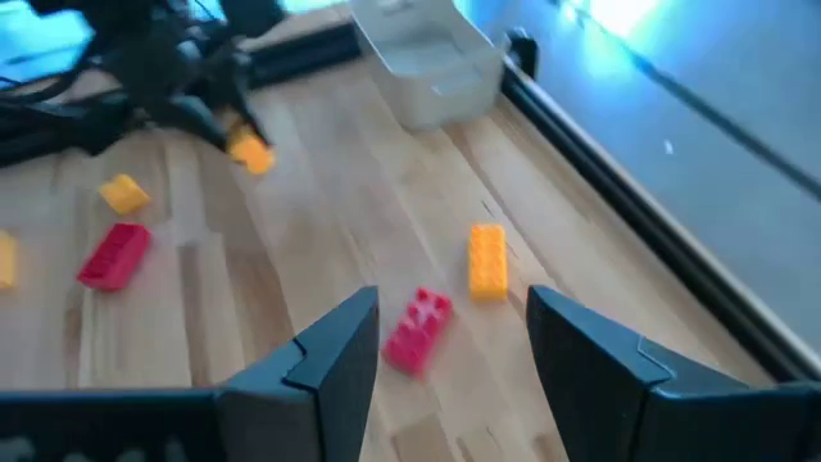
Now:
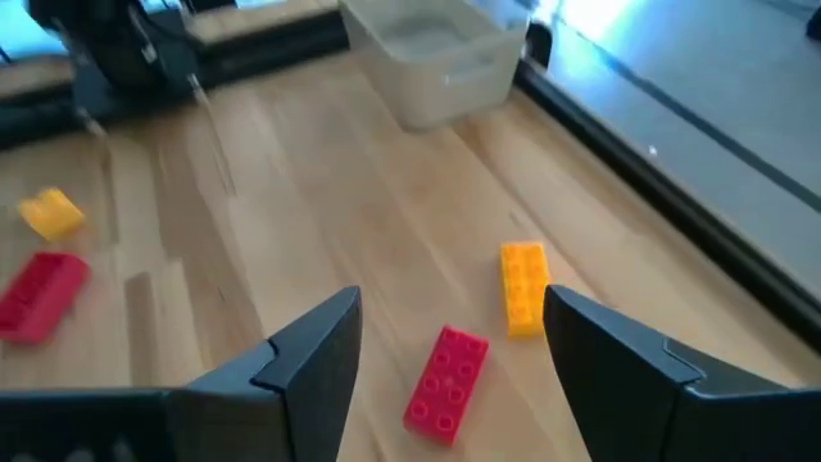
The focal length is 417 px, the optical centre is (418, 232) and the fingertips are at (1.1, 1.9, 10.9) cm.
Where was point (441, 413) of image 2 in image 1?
[411, 349]
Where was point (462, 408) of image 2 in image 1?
[427, 347]
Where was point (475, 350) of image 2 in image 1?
[440, 305]
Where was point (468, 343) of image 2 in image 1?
[436, 299]
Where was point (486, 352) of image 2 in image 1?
[449, 307]
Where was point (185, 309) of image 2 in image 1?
[223, 271]
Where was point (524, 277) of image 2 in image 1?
[485, 252]
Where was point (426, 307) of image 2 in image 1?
[406, 270]
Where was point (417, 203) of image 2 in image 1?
[408, 190]
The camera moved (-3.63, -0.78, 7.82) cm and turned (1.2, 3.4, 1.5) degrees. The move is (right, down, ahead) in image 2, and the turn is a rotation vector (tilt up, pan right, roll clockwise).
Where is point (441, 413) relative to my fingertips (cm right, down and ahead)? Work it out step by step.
Same point in image 1: (411, 349)
Lens distortion: small
With the camera's turn undone = (411, 349) rotated by (-1.2, -3.4, -1.5) degrees = (389, 359)
Parallax in y = 359 − 413 = -54 px
Pixels from centre = 359 − 232 = 127 px
Depth = (focal length × move down − pixels from centre × move ahead) / parallax = (417 × (-0.78) − 127 × 7.82) / (-54) = (-325.26 − 993.14) / (-54) = -1318.4 / (-54) = 24.4 cm
Right of the camera = (x − centre x) × depth / focal length = (441 − 418) × 24.4 / 417 = 1.3 cm
Down from the camera = (y − centre y) × depth / focal length = (413 − 232) × 24.4 / 417 = 10.6 cm
From the fingertips = (right, down, depth) − fingertips = (1.3, 10.6, 24.4) − (1.1, 1.9, 10.9) = (0.2, 8.7, 13.5) cm
Would closing now pinch that exact spot? no
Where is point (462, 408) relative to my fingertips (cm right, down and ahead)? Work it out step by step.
Same point in image 1: (427, 347)
Lens distortion: small
With the camera's turn undone = (427, 347) rotated by (-1.2, -3.4, -1.5) degrees = (405, 357)
Parallax in x = 405 − 462 = -57 px
Pixels from centre = 405 − 418 = -13 px
Depth = (focal length × move right − pixels from centre × move ahead) / parallax = (417 × (-3.63) − (-13) × 7.82) / (-57) = (-1513.71 − (-101.66)) / (-57) = -1412.05 / (-57) = 24.8 cm
Right of the camera = (x − centre x) × depth / focal length = (462 − 418) × 24.8 / 417 = 2.6 cm
Down from the camera = (y − centre y) × depth / focal length = (408 − 232) × 24.8 / 417 = 10.5 cm
From the fingertips = (right, down, depth) − fingertips = (2.6, 10.5, 24.8) − (1.1, 1.9, 10.9) = (1.5, 8.6, 13.9) cm
Would closing now pinch that exact spot? no
